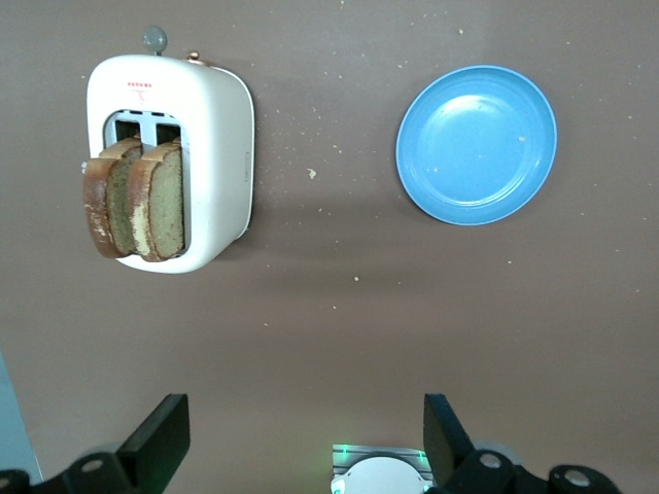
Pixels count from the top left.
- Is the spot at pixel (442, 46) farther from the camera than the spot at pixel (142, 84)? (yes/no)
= Yes.
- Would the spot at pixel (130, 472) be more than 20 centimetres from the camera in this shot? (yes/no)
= No.
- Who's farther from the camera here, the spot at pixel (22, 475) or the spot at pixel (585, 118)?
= spot at pixel (585, 118)
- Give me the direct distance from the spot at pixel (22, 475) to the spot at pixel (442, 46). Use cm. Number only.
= 54.2
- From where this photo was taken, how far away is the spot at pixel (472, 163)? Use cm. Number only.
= 52.5
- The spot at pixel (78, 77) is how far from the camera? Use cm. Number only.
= 52.8
